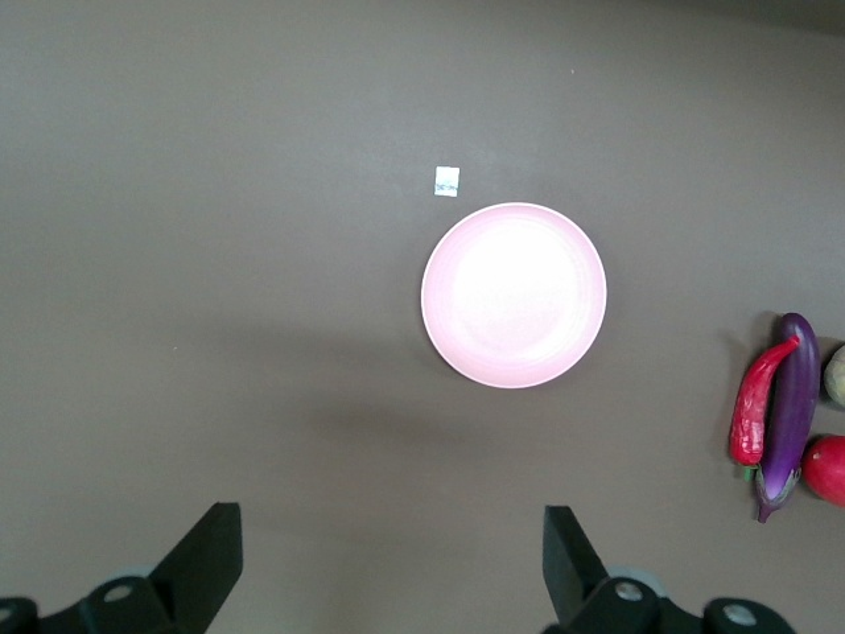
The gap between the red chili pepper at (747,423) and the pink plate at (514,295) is 18.4 centimeters.
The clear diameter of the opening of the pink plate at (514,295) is 18.2 centimeters.
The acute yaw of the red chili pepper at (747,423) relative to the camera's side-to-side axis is 79 degrees.
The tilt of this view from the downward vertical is 8 degrees.
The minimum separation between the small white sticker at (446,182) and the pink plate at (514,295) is 2.7 centimeters.
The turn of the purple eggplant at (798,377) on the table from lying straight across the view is 88 degrees.
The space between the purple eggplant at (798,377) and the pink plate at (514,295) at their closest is 20.1 centimeters.
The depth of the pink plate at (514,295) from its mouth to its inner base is 1.4 centimeters.
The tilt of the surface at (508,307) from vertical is 89 degrees.
